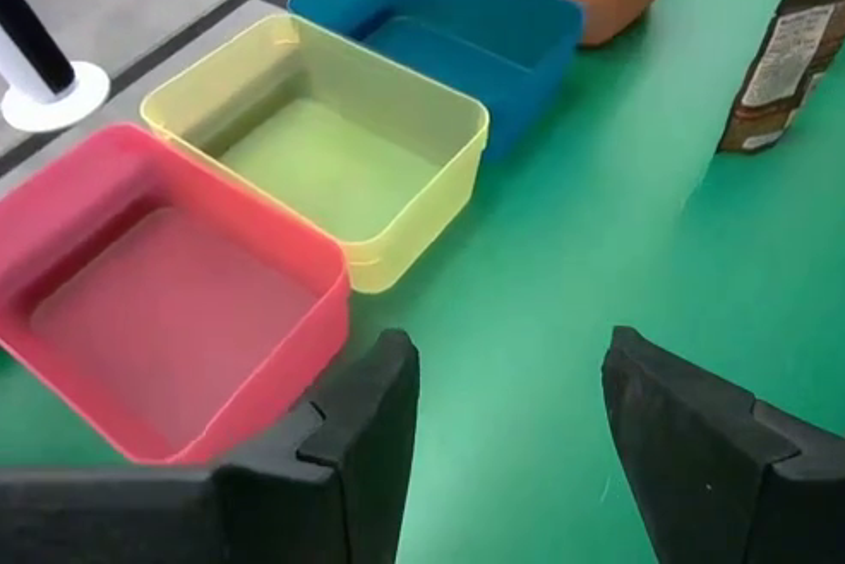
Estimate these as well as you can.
the pink bin at (x=144, y=318) left/right of gripper:
left
the pink bin at (x=144, y=318) depth along approach from the jaw tips (meters):
0.196
the yellow bin at (x=324, y=136) ahead of fingertips along the gripper's pointing direction (meters):
0.315
TCP lateral offset to the yellow bin at (x=324, y=136) (meters; use signs: + is right):
-0.108
